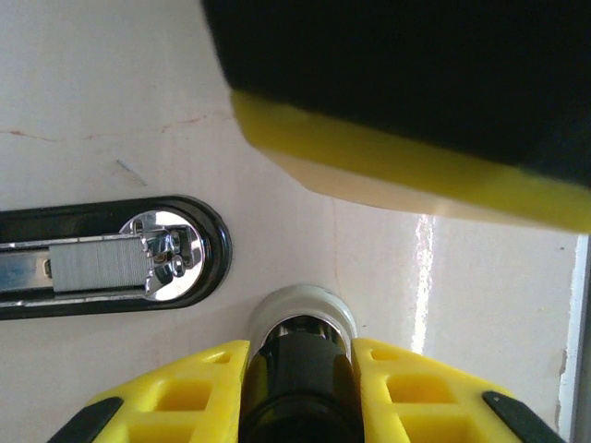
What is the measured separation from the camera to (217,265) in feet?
0.380

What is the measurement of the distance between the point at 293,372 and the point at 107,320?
3.07 inches

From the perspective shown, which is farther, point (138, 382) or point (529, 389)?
point (529, 389)

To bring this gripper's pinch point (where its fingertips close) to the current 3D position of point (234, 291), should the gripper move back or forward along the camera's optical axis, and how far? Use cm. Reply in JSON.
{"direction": "forward", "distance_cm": 3.0}

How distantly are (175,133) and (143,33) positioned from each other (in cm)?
3.3

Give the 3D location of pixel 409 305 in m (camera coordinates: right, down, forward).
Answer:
(0.040, 0.029, 0.126)

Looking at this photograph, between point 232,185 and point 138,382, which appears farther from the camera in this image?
point 232,185

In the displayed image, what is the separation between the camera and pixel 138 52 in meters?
0.117

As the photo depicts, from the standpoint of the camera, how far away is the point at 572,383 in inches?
5.19

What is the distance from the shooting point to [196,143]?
0.119 metres

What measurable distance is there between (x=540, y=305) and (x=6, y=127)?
0.192 meters

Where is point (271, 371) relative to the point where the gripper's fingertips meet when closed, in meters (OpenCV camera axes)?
(-0.007, -0.002, -0.015)

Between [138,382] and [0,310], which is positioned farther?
[0,310]

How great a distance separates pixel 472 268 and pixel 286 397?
0.285 ft

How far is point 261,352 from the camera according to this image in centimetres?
8.7

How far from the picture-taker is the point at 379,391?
2.54 inches

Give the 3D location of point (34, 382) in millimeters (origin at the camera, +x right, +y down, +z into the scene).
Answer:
(-89, 55, 122)

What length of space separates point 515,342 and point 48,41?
18.9 cm

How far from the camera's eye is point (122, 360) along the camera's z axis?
123mm

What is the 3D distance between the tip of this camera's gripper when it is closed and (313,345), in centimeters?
1.0

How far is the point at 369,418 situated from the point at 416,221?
0.078m

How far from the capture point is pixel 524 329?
129 mm

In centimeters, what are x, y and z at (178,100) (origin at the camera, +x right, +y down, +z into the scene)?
(-3.8, -4.0, 11.8)

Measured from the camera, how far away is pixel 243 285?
123 mm

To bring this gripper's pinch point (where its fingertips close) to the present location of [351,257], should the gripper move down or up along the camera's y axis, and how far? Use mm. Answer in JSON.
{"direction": "up", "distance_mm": 23}
